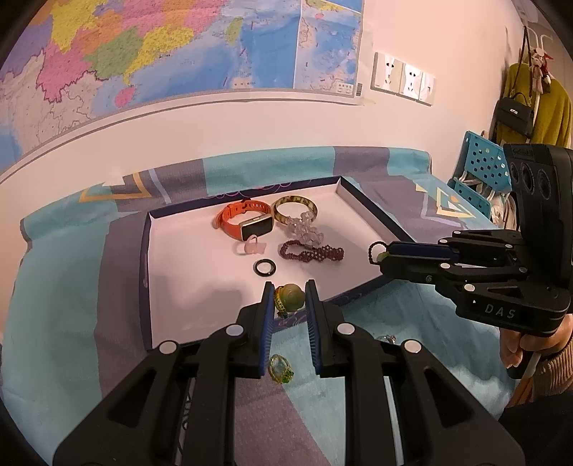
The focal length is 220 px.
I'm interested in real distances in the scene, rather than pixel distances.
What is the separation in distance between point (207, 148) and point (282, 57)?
200mm

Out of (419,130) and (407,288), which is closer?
(407,288)

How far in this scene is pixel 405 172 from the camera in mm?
525

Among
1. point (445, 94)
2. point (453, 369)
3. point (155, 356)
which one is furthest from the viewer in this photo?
point (445, 94)

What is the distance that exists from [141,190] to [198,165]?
10.7cm

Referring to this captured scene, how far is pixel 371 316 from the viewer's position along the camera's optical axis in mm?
196

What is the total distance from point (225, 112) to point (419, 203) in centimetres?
38.5

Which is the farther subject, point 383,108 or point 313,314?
point 383,108

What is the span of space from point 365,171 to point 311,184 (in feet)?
0.693

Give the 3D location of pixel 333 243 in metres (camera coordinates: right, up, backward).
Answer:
(0.057, -0.015, -0.271)

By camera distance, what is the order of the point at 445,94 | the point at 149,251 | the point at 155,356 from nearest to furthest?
the point at 155,356, the point at 149,251, the point at 445,94

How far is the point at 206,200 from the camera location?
0.274 metres

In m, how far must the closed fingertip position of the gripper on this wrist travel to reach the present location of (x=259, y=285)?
0.091

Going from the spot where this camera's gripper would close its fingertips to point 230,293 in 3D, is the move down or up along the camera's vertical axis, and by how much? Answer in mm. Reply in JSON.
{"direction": "down", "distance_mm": 25}

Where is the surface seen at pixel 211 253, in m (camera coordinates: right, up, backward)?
(-0.088, -0.025, -0.240)

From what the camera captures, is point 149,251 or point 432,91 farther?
point 432,91

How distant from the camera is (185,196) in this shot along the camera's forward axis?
13.54 inches

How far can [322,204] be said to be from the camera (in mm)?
333

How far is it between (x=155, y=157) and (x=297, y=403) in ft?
1.235

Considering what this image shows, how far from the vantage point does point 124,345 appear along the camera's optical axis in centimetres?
14.1

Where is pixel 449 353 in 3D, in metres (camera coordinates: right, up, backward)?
(0.168, -0.127, -0.158)

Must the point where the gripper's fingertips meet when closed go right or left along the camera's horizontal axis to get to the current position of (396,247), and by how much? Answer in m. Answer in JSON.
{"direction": "right", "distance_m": 0.085}

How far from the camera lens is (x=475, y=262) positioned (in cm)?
12.9

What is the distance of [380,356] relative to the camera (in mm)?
67

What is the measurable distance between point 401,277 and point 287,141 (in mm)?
323

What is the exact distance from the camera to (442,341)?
6.68 inches

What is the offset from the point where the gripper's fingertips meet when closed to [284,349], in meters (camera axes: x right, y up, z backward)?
(-0.003, -0.066, -0.038)
